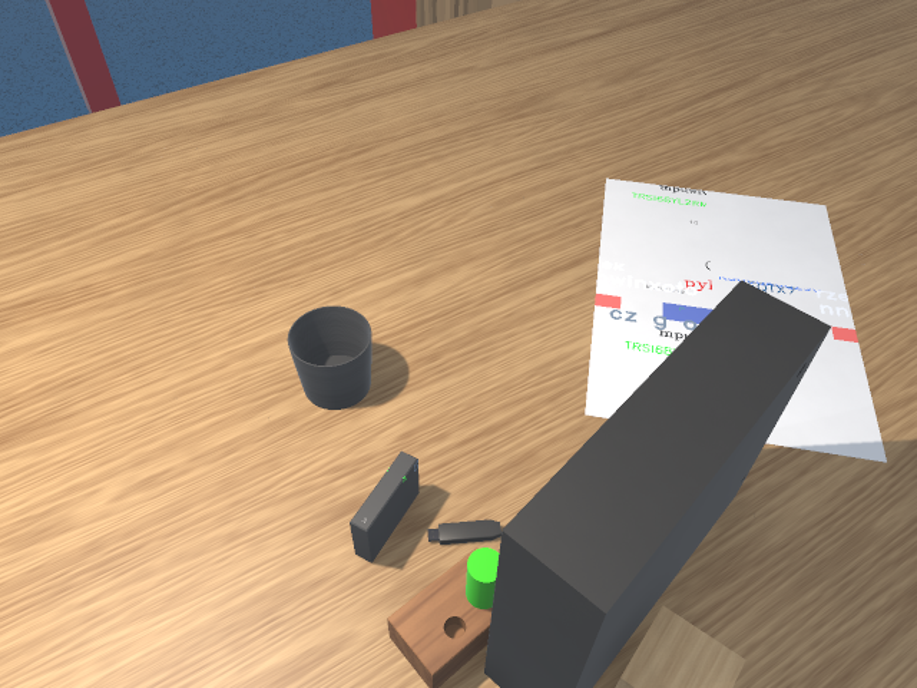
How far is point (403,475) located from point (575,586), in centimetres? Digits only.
19
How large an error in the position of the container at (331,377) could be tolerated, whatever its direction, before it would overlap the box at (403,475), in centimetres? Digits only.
7
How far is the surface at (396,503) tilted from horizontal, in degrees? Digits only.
89
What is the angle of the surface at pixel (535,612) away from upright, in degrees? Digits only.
0
